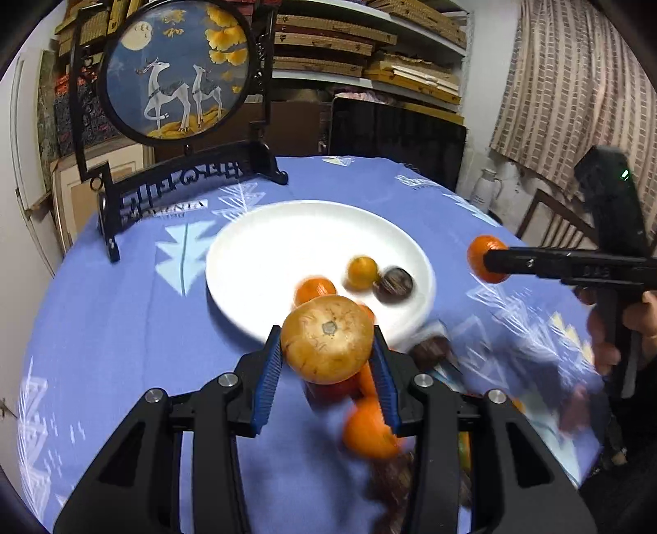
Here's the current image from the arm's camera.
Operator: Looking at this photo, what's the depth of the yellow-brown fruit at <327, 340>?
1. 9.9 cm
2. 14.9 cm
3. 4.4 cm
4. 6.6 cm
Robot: 1. 9.9 cm
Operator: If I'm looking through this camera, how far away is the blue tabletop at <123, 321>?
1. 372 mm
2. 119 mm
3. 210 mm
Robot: 3. 210 mm
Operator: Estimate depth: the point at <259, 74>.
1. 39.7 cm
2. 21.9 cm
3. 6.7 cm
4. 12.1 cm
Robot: 1. 39.7 cm
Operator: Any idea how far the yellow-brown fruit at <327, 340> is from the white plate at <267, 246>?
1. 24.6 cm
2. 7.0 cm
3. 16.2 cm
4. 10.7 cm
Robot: 1. 24.6 cm
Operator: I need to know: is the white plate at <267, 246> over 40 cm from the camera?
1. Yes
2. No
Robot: 2. No
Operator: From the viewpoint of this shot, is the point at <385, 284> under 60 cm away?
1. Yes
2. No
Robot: 1. Yes
